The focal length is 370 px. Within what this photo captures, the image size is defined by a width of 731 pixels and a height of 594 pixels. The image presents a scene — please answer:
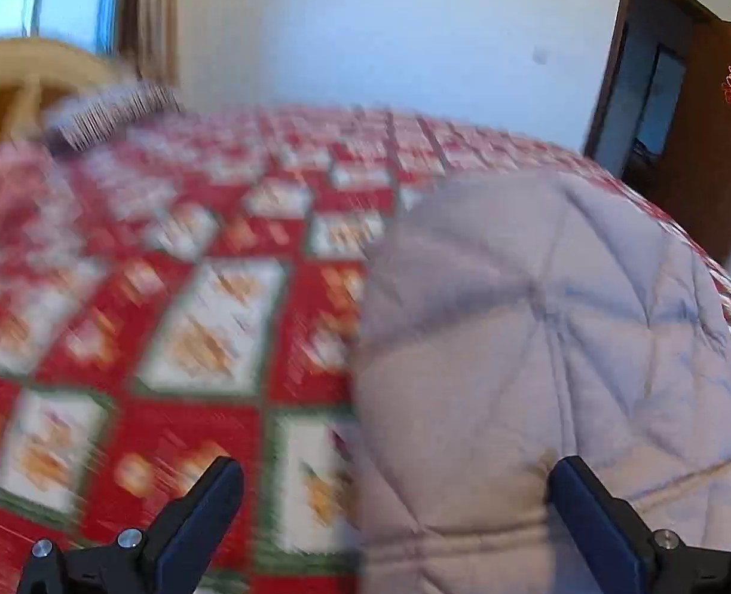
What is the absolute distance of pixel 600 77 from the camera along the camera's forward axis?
1.655 metres

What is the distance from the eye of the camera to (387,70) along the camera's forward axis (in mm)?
1782

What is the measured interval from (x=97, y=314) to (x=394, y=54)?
2048 mm

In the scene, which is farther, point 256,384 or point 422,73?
point 422,73

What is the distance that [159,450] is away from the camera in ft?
0.547

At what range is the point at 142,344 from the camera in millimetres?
227

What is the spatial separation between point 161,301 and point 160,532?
0.798 feet

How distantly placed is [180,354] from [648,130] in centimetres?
482.3

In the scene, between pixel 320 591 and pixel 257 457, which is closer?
pixel 320 591

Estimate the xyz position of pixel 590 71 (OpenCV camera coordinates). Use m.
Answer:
(1.316, -1.471, 1.646)

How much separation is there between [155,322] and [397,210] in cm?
28.9

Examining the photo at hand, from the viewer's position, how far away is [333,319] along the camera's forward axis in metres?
0.271

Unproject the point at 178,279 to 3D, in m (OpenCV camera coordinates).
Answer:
(-0.163, -0.020, 0.293)

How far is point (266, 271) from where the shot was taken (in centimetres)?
31.7

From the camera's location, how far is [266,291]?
0.294 m

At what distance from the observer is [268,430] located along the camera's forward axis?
190 millimetres

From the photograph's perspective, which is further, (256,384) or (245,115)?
(245,115)
